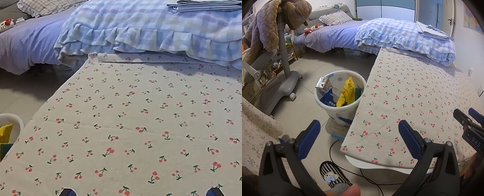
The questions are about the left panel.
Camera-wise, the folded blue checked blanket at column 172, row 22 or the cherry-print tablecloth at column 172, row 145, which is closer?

Going with the cherry-print tablecloth.

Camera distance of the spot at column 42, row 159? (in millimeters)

That's 270 mm.

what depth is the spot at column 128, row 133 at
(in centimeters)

That's 30 cm.

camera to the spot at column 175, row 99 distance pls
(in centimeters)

About 37 cm.

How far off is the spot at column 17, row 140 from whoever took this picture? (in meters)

Roughly 0.31 m from the viewpoint.

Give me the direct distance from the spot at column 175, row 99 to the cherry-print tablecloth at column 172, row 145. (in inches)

Close to 5 in.

